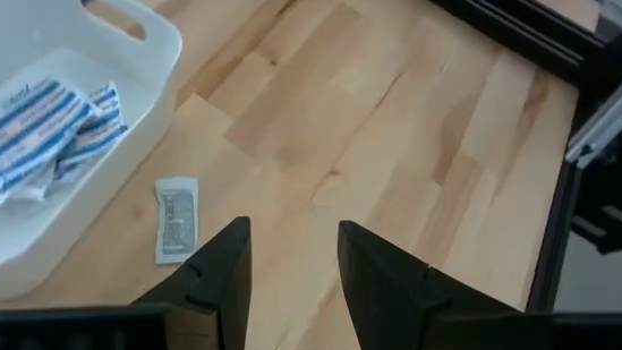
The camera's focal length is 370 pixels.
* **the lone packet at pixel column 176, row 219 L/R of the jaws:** Left.
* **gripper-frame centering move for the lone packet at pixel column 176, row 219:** 75 mm left, then 66 mm down.
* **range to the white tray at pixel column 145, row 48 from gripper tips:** 210 mm.
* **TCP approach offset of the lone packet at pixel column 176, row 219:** 138 mm.
